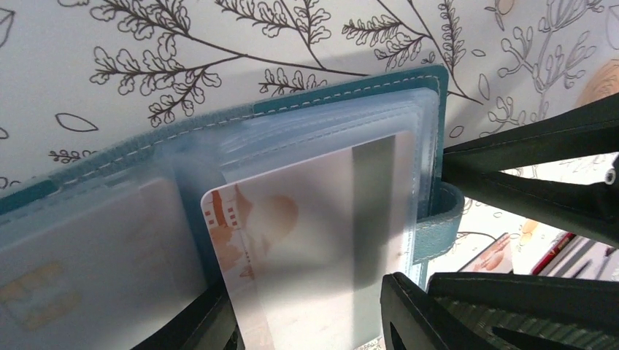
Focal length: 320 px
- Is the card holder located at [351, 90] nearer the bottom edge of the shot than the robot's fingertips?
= no
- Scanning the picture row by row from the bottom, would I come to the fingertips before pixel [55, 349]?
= no
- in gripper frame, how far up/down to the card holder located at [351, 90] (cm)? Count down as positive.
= -5.6
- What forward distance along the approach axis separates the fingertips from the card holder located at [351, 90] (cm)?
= 1.6
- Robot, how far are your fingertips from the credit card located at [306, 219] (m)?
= 0.030
